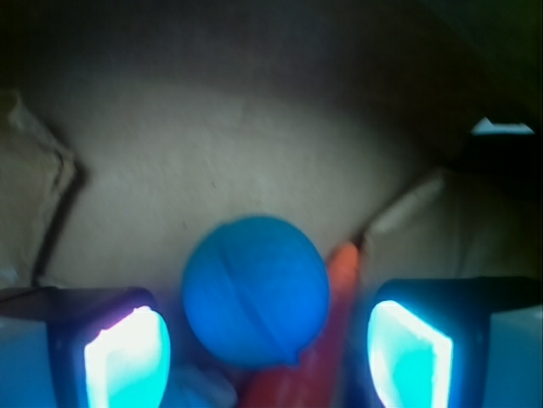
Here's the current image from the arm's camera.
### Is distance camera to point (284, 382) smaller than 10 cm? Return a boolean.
true

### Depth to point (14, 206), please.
around 7.7 cm

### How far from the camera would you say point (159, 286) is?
around 8.9 cm

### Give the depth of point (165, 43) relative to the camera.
around 8.3 cm

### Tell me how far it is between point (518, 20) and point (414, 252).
around 8.0 cm

